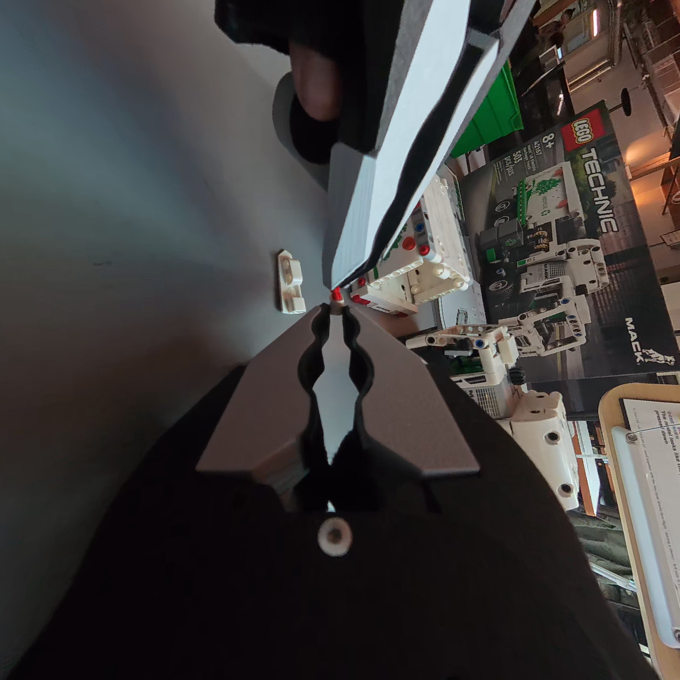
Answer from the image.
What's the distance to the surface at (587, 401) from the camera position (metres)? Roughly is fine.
1.09 metres

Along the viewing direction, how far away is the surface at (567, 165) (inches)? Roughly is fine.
15 inches

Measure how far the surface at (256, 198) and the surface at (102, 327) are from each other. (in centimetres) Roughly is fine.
10 centimetres

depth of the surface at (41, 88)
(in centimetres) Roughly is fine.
10 centimetres

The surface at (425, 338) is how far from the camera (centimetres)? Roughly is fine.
21 centimetres

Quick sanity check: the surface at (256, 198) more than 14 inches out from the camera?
Nope

